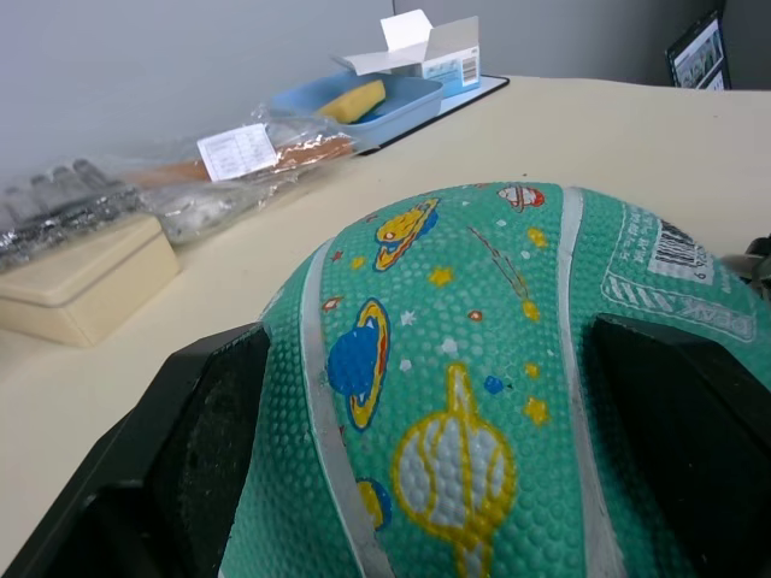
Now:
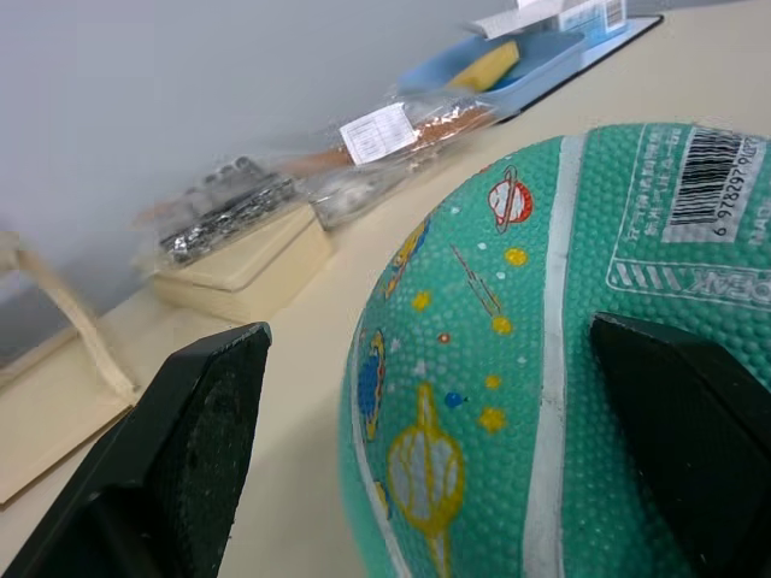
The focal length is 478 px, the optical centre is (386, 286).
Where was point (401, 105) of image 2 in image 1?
[264, 126]
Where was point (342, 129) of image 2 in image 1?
[200, 143]
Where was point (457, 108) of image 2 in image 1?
[320, 136]
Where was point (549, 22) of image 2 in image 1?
[414, 68]
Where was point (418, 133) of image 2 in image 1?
[280, 155]
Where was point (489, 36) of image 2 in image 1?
[358, 72]
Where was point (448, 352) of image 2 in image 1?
moved
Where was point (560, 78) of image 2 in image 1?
[420, 121]
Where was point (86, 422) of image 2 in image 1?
out of view
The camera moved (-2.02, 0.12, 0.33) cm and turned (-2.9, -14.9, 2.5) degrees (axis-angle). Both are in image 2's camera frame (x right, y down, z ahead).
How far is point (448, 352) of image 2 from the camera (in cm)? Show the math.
In image 1: it moved, so can't triangulate
Depth by eye ≈ 9.8 cm
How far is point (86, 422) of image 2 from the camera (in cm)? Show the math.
In image 1: out of view, so can't triangulate
Depth by eye ≈ 35.5 cm
